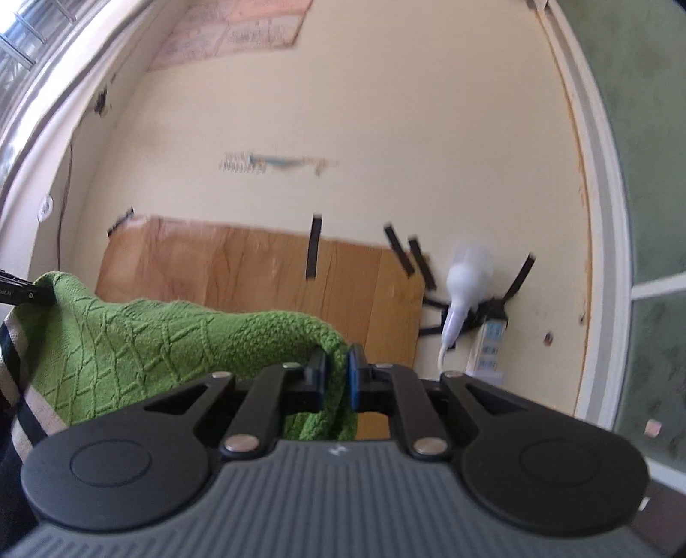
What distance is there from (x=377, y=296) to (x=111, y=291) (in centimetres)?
65.3

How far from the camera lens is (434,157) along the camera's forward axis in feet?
1.785

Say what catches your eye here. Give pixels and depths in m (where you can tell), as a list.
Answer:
- sweater (141, 343)
- power strip (488, 346): 0.414 m

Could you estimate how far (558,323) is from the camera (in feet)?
1.498

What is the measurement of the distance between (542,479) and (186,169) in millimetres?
783

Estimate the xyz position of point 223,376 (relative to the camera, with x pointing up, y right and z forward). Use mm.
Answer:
(-27, -35, 84)

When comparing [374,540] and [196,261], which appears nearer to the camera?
[374,540]

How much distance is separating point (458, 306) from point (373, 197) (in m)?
0.254

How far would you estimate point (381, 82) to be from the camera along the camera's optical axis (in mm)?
593

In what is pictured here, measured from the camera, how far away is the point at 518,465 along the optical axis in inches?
1.80

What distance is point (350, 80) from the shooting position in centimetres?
60.6

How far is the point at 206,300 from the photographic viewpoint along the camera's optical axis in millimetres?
592

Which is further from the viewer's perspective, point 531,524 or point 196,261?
point 196,261

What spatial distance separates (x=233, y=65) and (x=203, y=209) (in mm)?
436

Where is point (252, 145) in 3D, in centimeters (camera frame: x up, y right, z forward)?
(30.1, -20.0, 61.7)

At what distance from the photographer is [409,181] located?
0.546 meters

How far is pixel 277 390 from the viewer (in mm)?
79

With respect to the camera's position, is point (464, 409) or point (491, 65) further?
point (491, 65)
